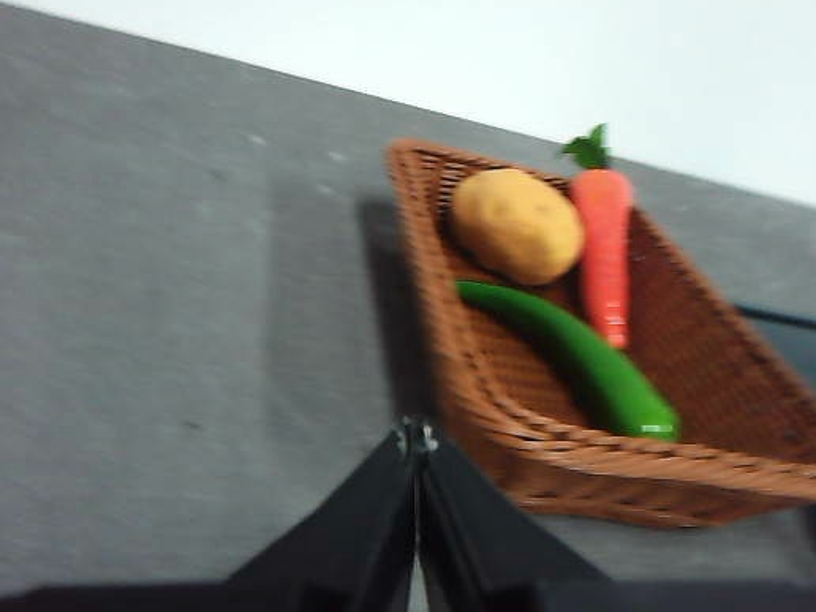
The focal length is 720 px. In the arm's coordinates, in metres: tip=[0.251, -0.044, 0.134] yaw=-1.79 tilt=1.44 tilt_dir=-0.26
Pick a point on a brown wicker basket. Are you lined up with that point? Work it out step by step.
Brown wicker basket: pixel (785, 465)
Going straight down, the gripper lands: below the picture
Gap right in the picture: about 0.173 m
Gap up in the picture: about 0.120 m
Picture right, in the arm's axes = (cos(yaw), sin(yaw)) = (cos(-1.79), sin(-1.79)) = (-0.217, -0.976)
Picture up, in the arm's axes = (-sin(yaw), cos(yaw)) = (0.976, -0.217)
Move = gap right * picture right + gap up * picture up = 0.173 * (-0.217, -0.976) + 0.120 * (0.976, -0.217) = (0.080, -0.195) m
Target = tip + move = (0.251, -0.044) + (0.080, -0.195) = (0.331, -0.239) m
Length of the move = sqrt(0.080^2 + (-0.195)^2) = 0.211 m
Lined up (within 0.02 m)? 0.211 >= 0.02, so no
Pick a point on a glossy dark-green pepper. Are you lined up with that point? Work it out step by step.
Glossy dark-green pepper: pixel (571, 358)
Going straight down, the gripper lands: below the picture
Gap right in the picture: about 0.112 m
Gap up in the picture: about 0.207 m
Picture right, in the arm's axes = (cos(yaw), sin(yaw)) = (cos(-1.79), sin(-1.79)) = (-0.217, -0.976)
Picture up, in the arm's axes = (-sin(yaw), cos(yaw)) = (0.976, -0.217)
Move = gap right * picture right + gap up * picture up = 0.112 * (-0.217, -0.976) + 0.207 * (0.976, -0.217) = (0.178, -0.154) m
Target = tip + move = (0.251, -0.044) + (0.178, -0.154) = (0.429, -0.198) m
Length of the move = sqrt(0.178^2 + (-0.154)^2) = 0.235 m
Lined up (within 0.02 m)? 0.235 >= 0.02, so no
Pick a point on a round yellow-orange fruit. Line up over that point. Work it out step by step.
Round yellow-orange fruit: pixel (516, 225)
Going straight down, the gripper lands: below the picture
Gap right in the picture: about 0.081 m
Gap up in the picture: about 0.299 m
Picture right, in the arm's axes = (cos(yaw), sin(yaw)) = (cos(-1.79), sin(-1.79)) = (-0.217, -0.976)
Picture up, in the arm's axes = (-sin(yaw), cos(yaw)) = (0.976, -0.217)
Move = gap right * picture right + gap up * picture up = 0.081 * (-0.217, -0.976) + 0.299 * (0.976, -0.217) = (0.274, -0.144) m
Target = tip + move = (0.251, -0.044) + (0.274, -0.144) = (0.525, -0.188) m
Length of the move = sqrt(0.274^2 + (-0.144)^2) = 0.310 m
Lined up to begin with (within 0.02 m)? 0.310 >= 0.02, so no
